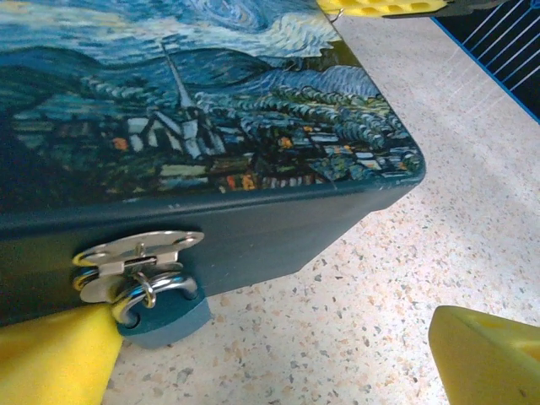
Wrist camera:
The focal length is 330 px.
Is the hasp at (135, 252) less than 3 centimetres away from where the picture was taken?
no
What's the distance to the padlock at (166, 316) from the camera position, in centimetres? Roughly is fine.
9 centimetres
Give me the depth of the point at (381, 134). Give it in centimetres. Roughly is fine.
10 centimetres
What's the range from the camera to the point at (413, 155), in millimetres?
96 millimetres
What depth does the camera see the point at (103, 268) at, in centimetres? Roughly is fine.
7 centimetres
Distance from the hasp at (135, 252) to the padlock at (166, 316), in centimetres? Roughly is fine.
3 centimetres
